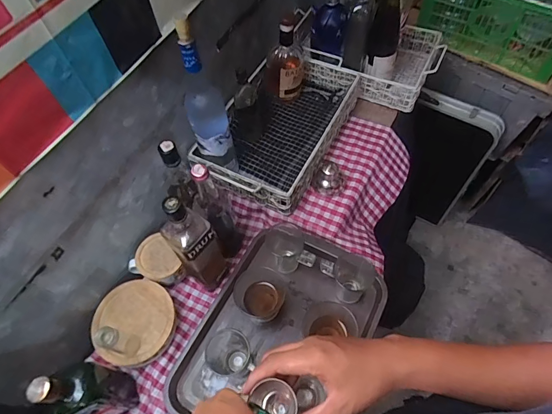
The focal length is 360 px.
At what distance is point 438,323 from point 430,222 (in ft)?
1.359

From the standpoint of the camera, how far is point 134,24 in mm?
553

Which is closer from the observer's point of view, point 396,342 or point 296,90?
point 396,342

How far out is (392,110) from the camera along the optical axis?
36.96 inches

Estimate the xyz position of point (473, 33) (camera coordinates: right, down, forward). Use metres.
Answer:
(0.585, -0.513, 1.066)

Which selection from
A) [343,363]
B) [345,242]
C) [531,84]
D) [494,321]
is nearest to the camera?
[343,363]

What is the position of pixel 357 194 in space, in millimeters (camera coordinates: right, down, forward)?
(183, -28, 809)

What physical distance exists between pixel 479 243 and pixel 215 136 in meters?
1.291

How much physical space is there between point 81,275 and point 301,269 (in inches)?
16.48

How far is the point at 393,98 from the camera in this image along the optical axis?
36.03 inches

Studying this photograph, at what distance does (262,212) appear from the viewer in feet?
2.674

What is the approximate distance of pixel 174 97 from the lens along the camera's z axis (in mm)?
699

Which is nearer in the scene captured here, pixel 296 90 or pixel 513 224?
pixel 296 90

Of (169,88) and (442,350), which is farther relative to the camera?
(169,88)

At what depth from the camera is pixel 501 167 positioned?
129.4cm

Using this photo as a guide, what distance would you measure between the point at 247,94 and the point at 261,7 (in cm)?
19.5

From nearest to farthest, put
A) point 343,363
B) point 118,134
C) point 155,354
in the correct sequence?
point 343,363 < point 118,134 < point 155,354

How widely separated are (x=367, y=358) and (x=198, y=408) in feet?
0.529

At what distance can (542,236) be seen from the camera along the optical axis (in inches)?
51.89

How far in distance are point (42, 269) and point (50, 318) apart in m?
0.120

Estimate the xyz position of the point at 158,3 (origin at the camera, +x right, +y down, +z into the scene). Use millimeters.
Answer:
(-184, -319, 564)

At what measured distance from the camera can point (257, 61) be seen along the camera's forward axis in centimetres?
88.1

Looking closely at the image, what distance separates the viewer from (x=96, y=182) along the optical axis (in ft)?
1.932
